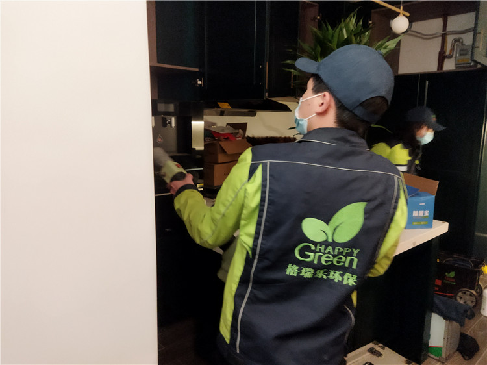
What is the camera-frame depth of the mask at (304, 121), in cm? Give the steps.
Opposite edges: (320, 92), (303, 135)
Real size across the line of sight ≈ 12.1 cm
Size in the image = √((320 - 303)² + (135 - 92)²) = 46 px
Focal length ≈ 380 px
Depth = focal length × real size / size in the image = 380 × 12.1 / 46 = 100.0 cm
